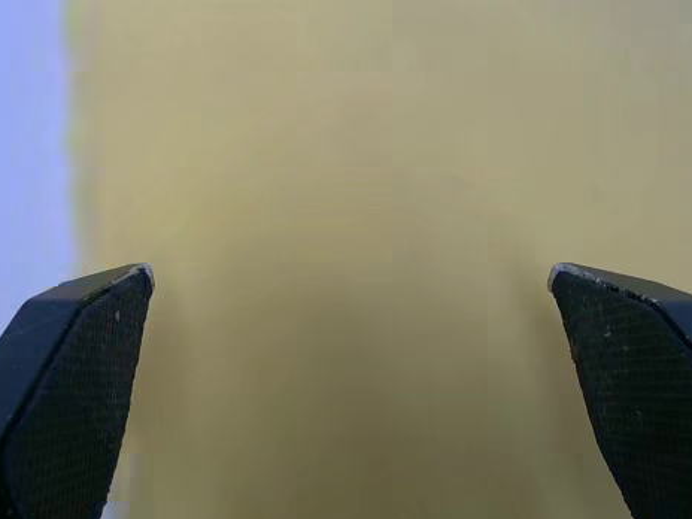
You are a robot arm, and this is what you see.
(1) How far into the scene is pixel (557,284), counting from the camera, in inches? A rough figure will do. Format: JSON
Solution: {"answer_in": 4}
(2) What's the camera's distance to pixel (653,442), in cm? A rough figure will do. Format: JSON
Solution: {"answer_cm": 8}
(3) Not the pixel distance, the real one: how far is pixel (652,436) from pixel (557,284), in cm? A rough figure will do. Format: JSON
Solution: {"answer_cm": 3}
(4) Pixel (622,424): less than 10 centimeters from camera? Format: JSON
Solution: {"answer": true}
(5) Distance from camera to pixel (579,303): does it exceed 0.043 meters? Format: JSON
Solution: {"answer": true}
